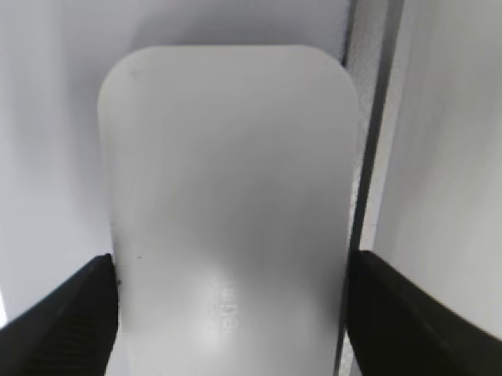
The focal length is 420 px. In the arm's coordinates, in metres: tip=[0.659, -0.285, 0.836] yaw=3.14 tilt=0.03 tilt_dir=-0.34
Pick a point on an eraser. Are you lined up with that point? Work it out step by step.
Eraser: at (229, 217)
Where the gripper would land: (231, 281)
Error right in the picture ≈ 0.000 m
Error up in the picture ≈ 0.024 m
Picture right, in the arm's axes = (cos(yaw), sin(yaw)) = (cos(3.14), sin(3.14)) = (-1.000, 0.002)
Picture up, in the arm's axes = (-sin(yaw), cos(yaw)) = (-0.002, -1.000)
Move = error right × picture right + error up × picture up = 0.000 × (-1.000, 0.002) + 0.024 × (-0.002, -1.000) = (0.000, -0.024) m
Goal = tip + move = (0.659, -0.285) + (0.000, -0.024) = (0.659, -0.309) m
Distance to move = √(0.000² + (-0.024)²) = 0.024 m
Lined up (within 0.02 m)? 0.024 ≥ 0.02, so no
